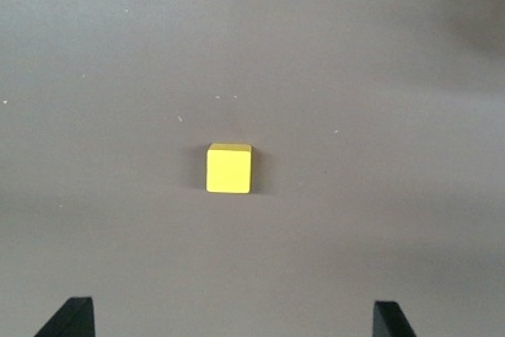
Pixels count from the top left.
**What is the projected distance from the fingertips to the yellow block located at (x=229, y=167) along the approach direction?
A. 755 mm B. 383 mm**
B

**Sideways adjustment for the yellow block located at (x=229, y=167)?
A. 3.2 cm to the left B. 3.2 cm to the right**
A

